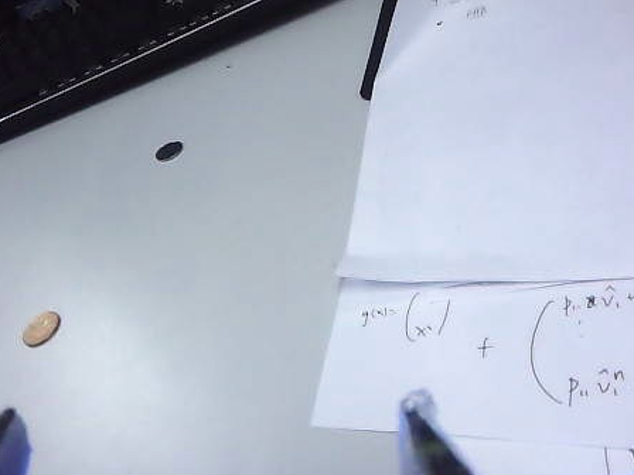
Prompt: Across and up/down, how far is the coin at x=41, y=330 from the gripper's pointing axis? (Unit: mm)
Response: left 112 mm / down 161 mm

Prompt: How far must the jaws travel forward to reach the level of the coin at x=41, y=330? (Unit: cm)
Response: 17.2 cm

